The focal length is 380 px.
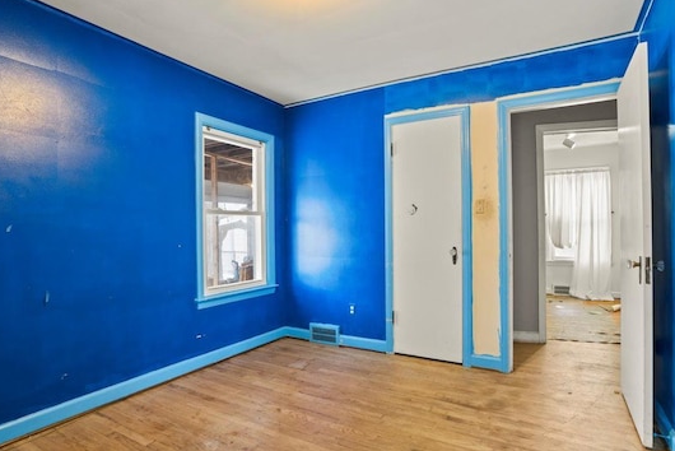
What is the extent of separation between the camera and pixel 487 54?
3.02 metres

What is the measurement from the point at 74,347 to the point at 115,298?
38 cm

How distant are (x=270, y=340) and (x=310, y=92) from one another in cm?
264

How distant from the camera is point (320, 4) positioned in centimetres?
234

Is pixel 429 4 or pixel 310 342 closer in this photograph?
pixel 429 4

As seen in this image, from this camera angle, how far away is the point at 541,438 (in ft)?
6.67

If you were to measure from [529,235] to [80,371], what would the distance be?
13.7ft

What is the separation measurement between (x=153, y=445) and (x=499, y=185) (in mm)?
3007

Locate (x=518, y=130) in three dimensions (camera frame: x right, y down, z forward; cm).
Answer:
(198, -103, 406)

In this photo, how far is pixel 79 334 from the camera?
8.22 ft

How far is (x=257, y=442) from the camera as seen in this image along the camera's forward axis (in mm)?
2093

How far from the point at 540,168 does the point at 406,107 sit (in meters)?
1.67

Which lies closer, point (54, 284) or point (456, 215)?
point (54, 284)

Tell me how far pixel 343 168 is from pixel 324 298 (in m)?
1.40

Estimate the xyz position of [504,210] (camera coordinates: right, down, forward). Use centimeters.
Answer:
(139, -12, 308)

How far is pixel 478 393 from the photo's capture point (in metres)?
2.65

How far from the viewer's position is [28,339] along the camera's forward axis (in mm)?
2283

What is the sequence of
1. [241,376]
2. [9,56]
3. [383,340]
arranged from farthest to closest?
[383,340] → [241,376] → [9,56]

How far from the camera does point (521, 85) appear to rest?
306 centimetres

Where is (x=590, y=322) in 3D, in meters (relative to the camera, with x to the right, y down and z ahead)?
(3.16, 1.22, 4.56)

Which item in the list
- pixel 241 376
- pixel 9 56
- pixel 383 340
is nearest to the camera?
pixel 9 56

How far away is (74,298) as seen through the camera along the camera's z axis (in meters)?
2.49

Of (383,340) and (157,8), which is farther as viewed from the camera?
(383,340)
